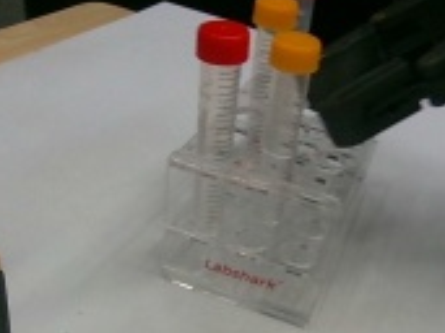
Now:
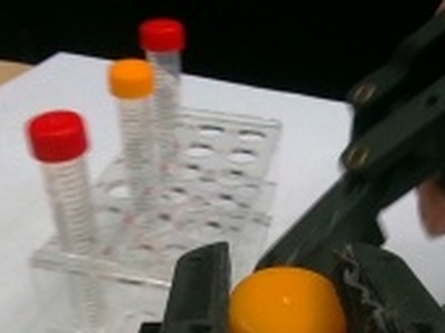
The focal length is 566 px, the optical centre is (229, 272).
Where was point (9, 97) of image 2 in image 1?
[114, 34]
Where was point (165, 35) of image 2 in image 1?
out of view
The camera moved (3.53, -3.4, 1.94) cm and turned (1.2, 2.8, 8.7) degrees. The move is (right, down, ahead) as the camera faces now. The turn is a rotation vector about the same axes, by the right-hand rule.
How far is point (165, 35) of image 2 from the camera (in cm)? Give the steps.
Match in image 1: out of view, so can't triangulate
Depth ≈ 28.8 cm
